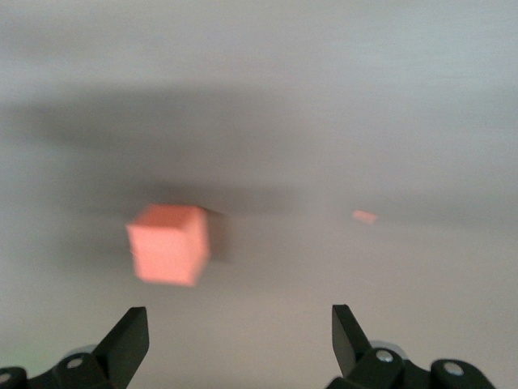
1. Is the fingertip distance to the orange block located at (167, 234) shorter than 30 centimetres?
yes
